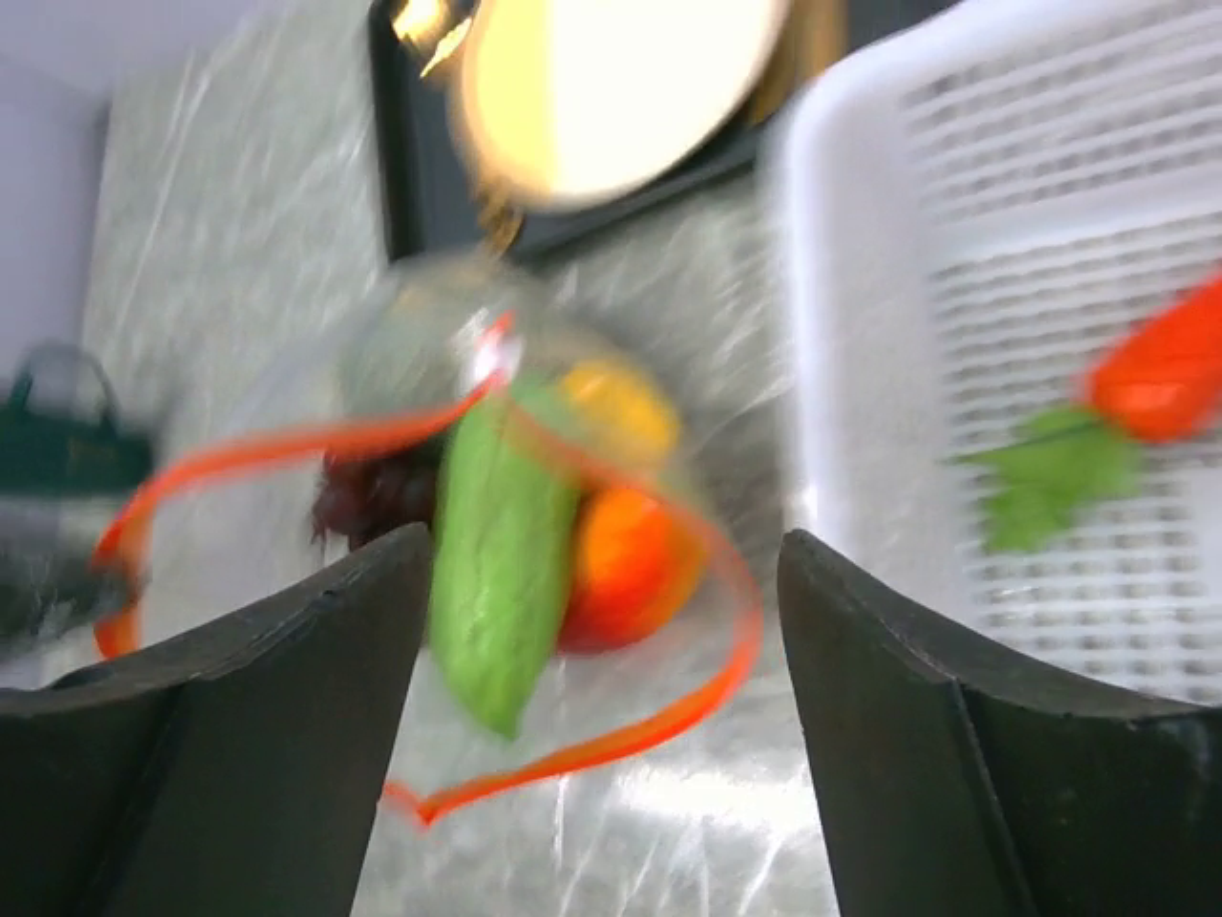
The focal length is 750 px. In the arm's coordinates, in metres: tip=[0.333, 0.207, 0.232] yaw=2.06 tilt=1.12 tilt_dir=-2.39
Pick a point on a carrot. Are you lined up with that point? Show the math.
Carrot: at (1156, 386)
Spot straight below the gripper: (848, 570)
Gap right in the picture: about 0.118 m
Gap up in the picture: about 0.062 m
Picture right, in the arm's axes = (cos(yaw), sin(yaw)) = (cos(2.06), sin(2.06)) = (-0.470, 0.883)
Picture up, in the arm's axes = (-sin(yaw), cos(yaw)) = (-0.883, -0.470)
Move = gap right * picture right + gap up * picture up = 0.118 * (-0.470, 0.883) + 0.062 * (-0.883, -0.470) = (-0.110, 0.075) m
Goal = tip + move = (0.333, 0.207) + (-0.110, 0.075) = (0.223, 0.282) m
Length of the move = sqrt((-0.110)^2 + 0.075^2) = 0.133 m
Lined up (within 0.02 m)? 0.133 >= 0.02, so no
